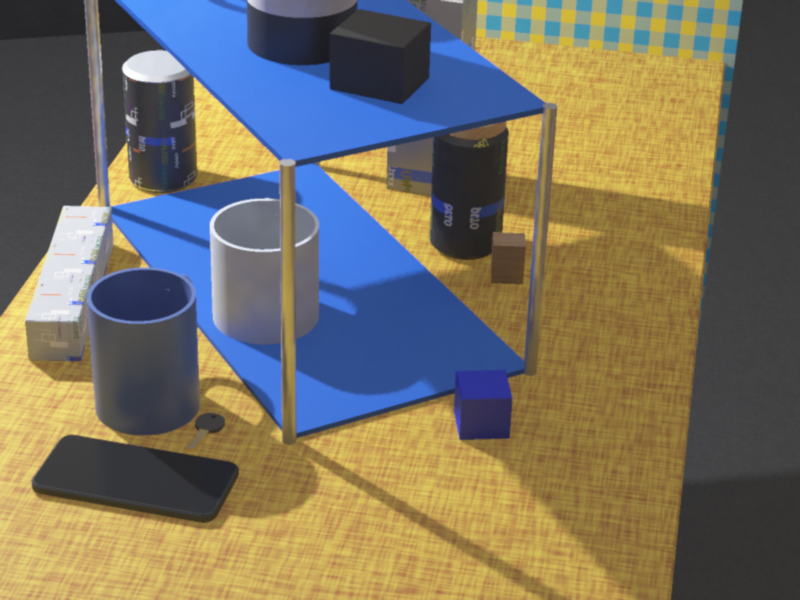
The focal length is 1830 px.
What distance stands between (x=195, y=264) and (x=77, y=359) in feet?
0.57

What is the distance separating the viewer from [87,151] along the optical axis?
11.575ft

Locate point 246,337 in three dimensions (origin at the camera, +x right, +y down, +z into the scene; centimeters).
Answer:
(-12.7, 3.1, 152.0)

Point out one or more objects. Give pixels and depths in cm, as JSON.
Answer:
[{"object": "can", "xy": [160, 122], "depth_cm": 171.0}, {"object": "box", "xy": [379, 56], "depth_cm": 136.3}]

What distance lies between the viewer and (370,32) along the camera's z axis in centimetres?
137.2

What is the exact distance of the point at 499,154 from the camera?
1609mm

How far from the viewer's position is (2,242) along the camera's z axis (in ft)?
10.57

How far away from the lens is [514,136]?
6.160 ft

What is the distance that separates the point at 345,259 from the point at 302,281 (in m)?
0.14

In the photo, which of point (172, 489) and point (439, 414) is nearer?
point (172, 489)

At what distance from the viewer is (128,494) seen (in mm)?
1339

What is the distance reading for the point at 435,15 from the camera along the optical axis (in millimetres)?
1667

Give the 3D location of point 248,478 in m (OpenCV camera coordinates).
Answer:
(-0.113, 0.134, 1.373)

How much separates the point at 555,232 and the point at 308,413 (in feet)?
1.24

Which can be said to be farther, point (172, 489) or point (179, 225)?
point (179, 225)

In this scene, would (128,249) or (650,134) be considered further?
(650,134)

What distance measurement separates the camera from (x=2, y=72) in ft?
12.55

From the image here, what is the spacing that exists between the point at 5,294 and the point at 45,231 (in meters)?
0.22
